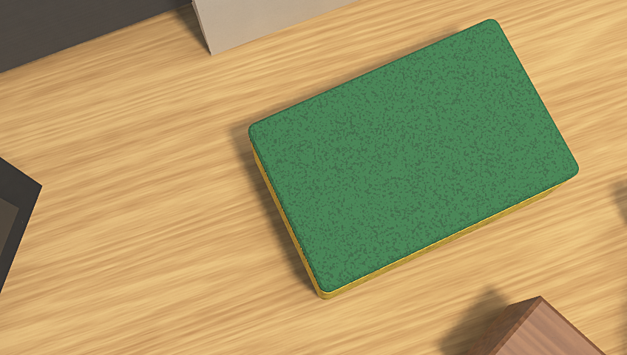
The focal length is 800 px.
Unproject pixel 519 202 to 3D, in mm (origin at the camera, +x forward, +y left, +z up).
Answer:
(286, -74, -9)

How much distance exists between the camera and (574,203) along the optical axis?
32.6 centimetres

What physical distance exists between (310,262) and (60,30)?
134 millimetres

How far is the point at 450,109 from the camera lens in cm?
29.2

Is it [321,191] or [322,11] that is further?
[322,11]

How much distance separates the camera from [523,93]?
0.294 metres

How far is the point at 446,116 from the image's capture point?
0.292m

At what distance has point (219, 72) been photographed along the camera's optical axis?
13.31 inches

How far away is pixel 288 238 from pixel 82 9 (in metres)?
0.119

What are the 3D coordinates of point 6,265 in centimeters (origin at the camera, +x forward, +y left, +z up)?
(22.1, 8.5, -2.4)

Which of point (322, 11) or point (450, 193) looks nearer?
point (450, 193)

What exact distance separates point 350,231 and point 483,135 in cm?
6.0

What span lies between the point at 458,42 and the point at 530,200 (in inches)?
2.61

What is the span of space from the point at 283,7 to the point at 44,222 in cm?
13.0

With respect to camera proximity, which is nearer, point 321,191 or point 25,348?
point 321,191

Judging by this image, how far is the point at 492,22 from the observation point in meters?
0.300

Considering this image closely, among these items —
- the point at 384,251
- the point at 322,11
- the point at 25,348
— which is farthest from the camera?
the point at 322,11

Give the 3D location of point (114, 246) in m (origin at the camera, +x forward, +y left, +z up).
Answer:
(0.321, 0.080, -0.028)

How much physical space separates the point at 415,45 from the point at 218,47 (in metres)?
0.084

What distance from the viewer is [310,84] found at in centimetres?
33.7

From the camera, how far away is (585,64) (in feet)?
1.116

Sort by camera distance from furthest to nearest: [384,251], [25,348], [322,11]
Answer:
[322,11], [25,348], [384,251]

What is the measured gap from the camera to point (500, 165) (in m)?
0.288
